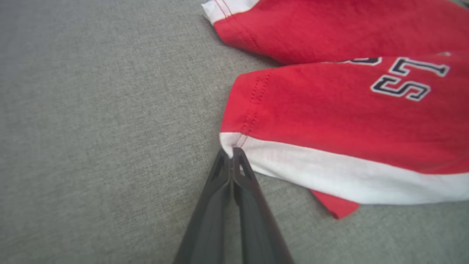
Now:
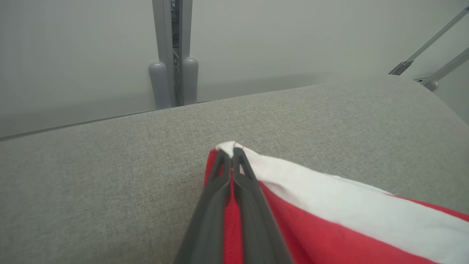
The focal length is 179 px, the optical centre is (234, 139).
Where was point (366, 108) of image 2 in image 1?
out of view
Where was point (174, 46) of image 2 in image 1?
out of view
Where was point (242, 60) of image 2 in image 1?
out of view
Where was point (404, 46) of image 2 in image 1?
out of view
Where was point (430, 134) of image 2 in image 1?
out of view
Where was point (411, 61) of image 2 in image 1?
out of view
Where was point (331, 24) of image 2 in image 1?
out of view
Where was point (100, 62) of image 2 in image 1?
out of view
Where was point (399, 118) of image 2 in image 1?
out of view
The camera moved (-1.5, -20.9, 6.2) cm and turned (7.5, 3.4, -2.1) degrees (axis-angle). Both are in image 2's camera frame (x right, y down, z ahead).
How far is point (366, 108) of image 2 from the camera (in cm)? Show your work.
In image 1: out of view, so can't triangulate
Estimated depth ≈ 27.8 cm
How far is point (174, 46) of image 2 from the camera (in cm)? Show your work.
In image 1: out of view, so can't triangulate
Estimated depth ≈ 40.4 cm
